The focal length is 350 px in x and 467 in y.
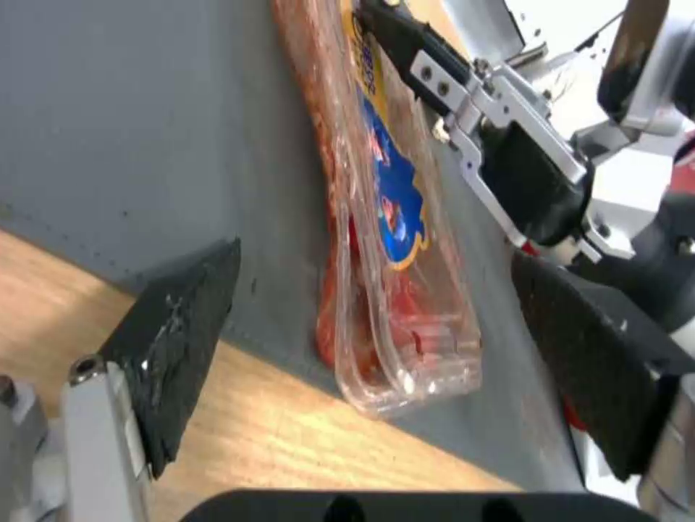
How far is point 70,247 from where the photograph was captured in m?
0.085

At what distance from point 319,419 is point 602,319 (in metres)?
0.092

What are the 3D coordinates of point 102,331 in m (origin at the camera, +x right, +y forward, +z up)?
(-0.061, 0.086, -0.013)

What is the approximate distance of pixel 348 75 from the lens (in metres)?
0.148

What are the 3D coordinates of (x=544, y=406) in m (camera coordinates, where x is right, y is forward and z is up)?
(0.209, 0.369, -0.115)

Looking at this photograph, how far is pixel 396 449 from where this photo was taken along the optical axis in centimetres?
15.9

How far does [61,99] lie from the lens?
0.303 ft

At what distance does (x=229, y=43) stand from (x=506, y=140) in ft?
0.429

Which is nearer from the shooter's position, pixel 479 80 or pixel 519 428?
pixel 479 80

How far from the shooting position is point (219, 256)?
109mm

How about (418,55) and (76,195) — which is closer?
(76,195)

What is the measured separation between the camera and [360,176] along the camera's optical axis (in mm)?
139

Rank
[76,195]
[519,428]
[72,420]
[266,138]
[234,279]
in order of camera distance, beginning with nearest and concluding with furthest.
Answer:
[72,420] → [76,195] → [234,279] → [266,138] → [519,428]

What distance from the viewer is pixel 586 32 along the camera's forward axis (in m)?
2.838

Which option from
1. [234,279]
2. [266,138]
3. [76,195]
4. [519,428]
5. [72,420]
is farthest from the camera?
[519,428]

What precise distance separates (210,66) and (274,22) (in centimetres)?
5.8

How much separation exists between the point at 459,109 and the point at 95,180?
0.146 m

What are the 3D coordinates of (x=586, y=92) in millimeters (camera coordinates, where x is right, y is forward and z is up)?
(1272, 1850, 673)

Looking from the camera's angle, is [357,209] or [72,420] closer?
[72,420]

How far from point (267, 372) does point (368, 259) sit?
4.7cm

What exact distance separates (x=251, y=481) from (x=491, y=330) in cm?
25.3

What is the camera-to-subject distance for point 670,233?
6.65 inches

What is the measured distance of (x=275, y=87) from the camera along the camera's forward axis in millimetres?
166
